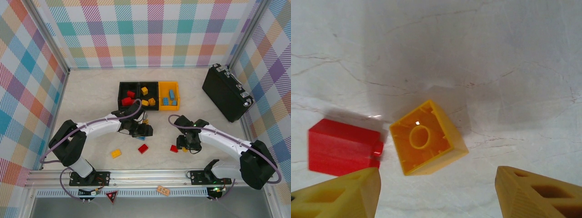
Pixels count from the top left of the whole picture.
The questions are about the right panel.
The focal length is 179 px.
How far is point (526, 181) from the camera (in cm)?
7.2
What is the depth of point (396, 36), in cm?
9.6
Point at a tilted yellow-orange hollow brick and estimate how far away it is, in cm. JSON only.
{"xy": [425, 138], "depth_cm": 10.4}
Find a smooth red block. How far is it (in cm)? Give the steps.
Position in the image: (341, 147)
Edges: (308, 142), (378, 158)
Size in the image = sqrt((378 - 308)^2 + (158 - 142)^2) = 72 px
Actual size: about 4.5 cm
Distance = focal length * actual size / size in the image = 179 * 4.5 / 72 = 11.2 cm
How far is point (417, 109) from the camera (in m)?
0.102
